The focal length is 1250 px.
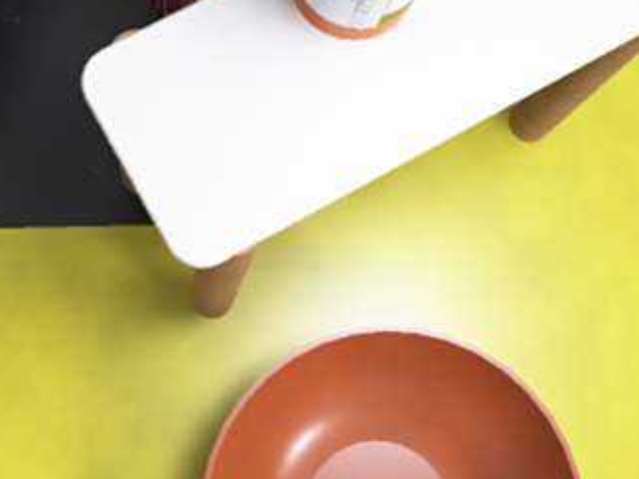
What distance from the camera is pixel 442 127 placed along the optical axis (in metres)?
0.507

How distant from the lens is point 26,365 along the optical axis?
66.4 centimetres

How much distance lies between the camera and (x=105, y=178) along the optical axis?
0.687 metres

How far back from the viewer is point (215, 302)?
617 millimetres

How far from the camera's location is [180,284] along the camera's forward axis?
0.682 meters
